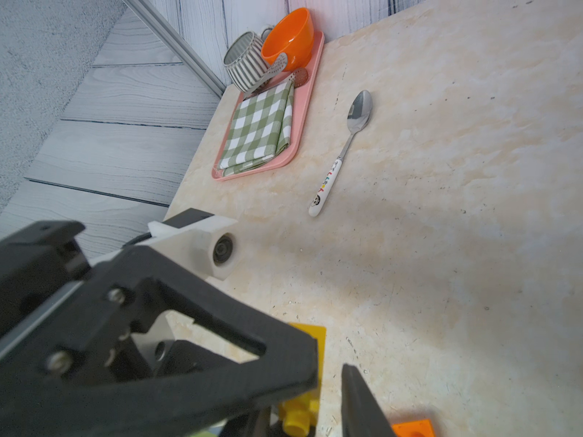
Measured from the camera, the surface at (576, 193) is 181 millimetres away.
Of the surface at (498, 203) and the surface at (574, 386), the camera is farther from the surface at (498, 203).
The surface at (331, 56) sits 460 millimetres from the camera.
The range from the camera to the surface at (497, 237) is 200 millimetres.
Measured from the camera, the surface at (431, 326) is 200 millimetres away.
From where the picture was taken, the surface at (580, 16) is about 236 millimetres away.
